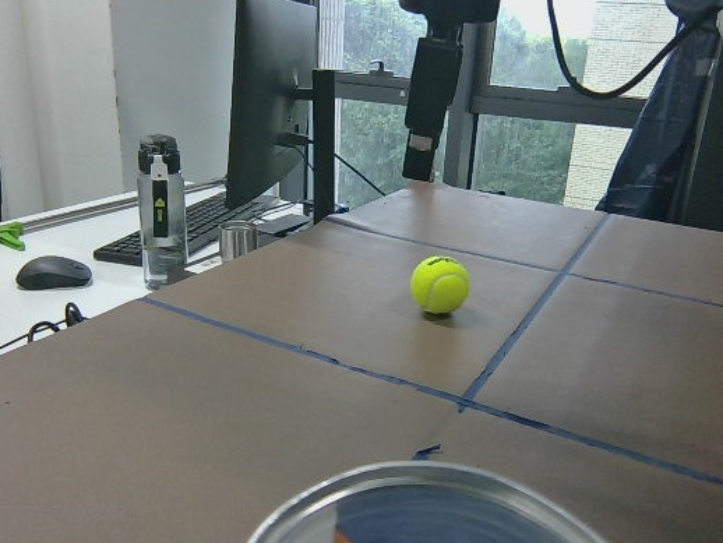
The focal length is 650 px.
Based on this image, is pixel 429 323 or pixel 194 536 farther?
pixel 429 323

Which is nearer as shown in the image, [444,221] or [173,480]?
[173,480]

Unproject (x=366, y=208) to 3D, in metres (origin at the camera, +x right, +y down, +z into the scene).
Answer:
(0.009, -0.115, 1.189)

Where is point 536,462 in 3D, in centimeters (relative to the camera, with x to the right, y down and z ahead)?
(13.6, 14.8, 49.8)

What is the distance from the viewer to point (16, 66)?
2335 millimetres

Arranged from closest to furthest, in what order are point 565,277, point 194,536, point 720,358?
1. point 194,536
2. point 720,358
3. point 565,277

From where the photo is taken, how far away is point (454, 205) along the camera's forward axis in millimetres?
1244

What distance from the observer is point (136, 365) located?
614 millimetres

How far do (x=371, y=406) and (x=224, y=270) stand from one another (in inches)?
14.66

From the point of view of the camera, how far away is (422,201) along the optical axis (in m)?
1.267

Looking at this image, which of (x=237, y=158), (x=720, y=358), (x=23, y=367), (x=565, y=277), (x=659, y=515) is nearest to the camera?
(x=659, y=515)

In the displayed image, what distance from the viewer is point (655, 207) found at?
84.61 inches

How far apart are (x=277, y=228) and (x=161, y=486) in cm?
87.3

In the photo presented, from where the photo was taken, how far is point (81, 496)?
0.443 m

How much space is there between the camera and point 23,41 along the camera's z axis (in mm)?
2324

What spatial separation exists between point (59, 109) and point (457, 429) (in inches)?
89.44

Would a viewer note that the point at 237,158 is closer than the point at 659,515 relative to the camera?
No

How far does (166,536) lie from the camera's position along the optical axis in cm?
41.0

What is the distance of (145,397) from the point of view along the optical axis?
0.563 metres

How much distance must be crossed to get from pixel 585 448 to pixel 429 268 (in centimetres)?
28.4

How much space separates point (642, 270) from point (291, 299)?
52.2 centimetres

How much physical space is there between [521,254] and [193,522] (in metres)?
0.690

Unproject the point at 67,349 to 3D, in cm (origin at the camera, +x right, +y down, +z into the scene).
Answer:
(-28.4, 7.6, 63.4)
